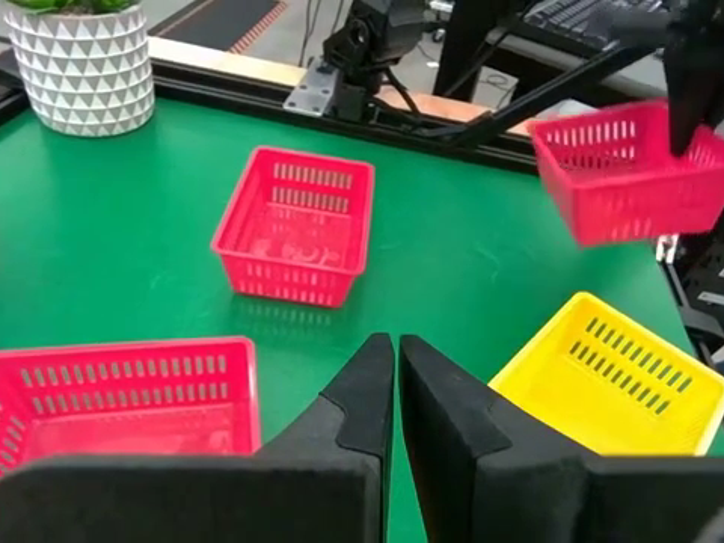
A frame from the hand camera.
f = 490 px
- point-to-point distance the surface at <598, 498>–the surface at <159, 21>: 359.6cm
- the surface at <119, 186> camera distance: 47.3cm
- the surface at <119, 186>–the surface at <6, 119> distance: 18.0cm
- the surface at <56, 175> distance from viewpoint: 47.0cm
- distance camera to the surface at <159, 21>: 300.0cm
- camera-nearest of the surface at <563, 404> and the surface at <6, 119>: the surface at <563, 404>
